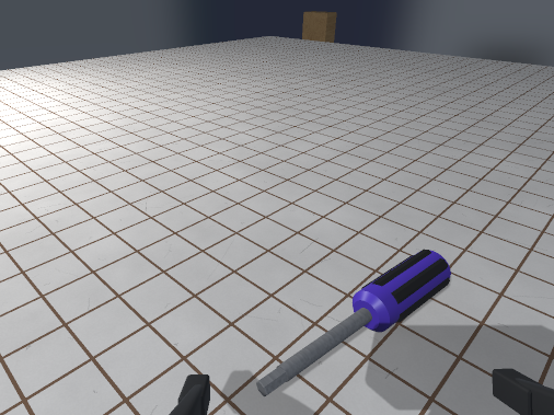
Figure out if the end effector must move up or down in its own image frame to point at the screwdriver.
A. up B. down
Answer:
A
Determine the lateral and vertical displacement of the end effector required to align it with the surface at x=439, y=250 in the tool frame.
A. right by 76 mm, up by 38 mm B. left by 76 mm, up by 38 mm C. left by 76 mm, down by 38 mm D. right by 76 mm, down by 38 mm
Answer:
A
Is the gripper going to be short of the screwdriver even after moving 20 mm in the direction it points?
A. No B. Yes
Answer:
B
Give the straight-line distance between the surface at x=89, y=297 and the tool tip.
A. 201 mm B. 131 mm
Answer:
B
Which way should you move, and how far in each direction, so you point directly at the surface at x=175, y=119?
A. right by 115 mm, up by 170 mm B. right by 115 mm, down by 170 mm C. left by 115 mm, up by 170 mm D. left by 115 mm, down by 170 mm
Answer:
C
